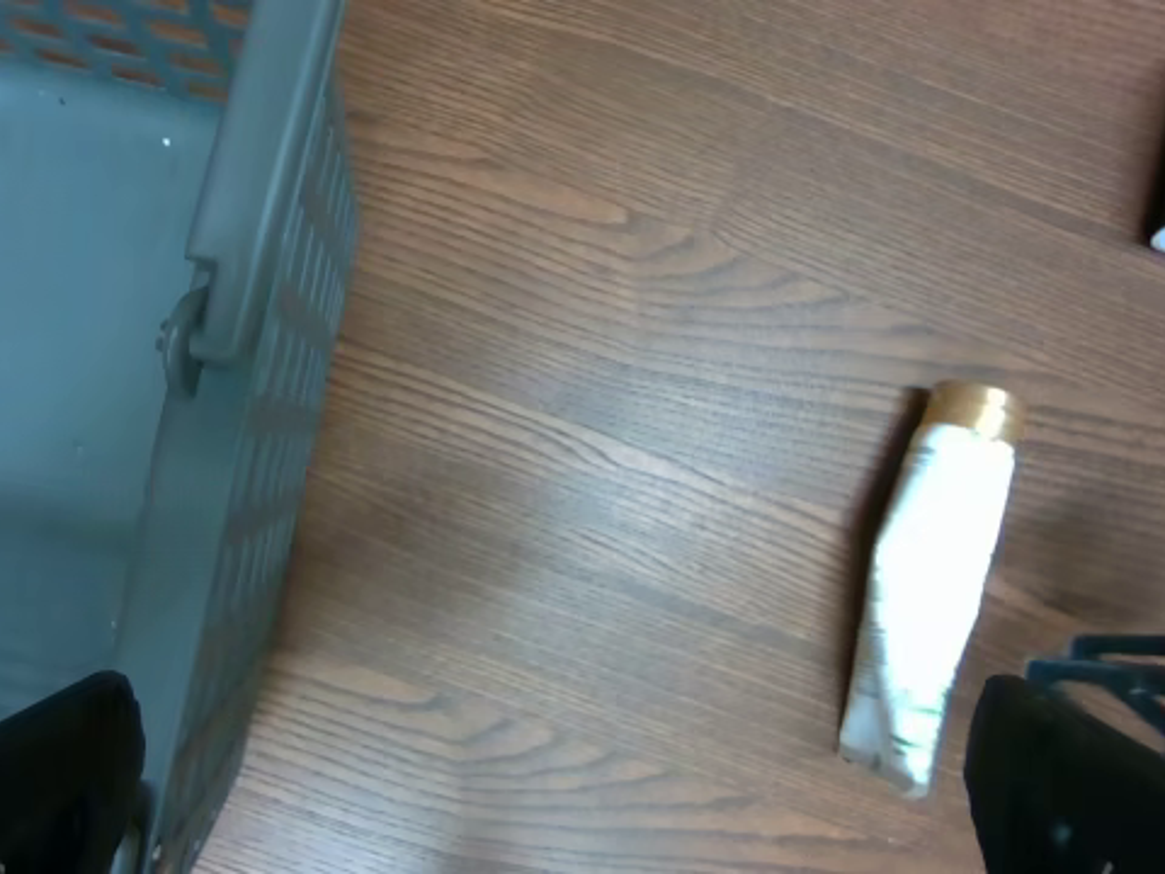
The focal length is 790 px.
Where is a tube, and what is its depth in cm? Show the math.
Pixel: (940, 525)
Opposite edges: (876, 770), (976, 385)
Size in pixels = √((976 − 876)² + (770 − 385)²) = 398 px
Real size ≈ 21.6 cm
Distance = focal length × real size ÷ size in pixels = 790 × 21.6 ÷ 398 = 42.9 cm
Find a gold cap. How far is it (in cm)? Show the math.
Pixel: (967, 404)
Opposite edges: (930, 398), (1022, 420)
Size in pixels = √((1022 − 930)² + (420 − 398)²) = 95 px
Real size ≈ 4.9 cm
Distance = focal length × real size ÷ size in pixels = 790 × 4.9 ÷ 95 = 40.7 cm
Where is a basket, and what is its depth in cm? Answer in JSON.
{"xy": [61, 207], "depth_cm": 40.5}
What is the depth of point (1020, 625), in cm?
44.7
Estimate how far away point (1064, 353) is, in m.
0.45
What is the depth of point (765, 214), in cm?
44.4
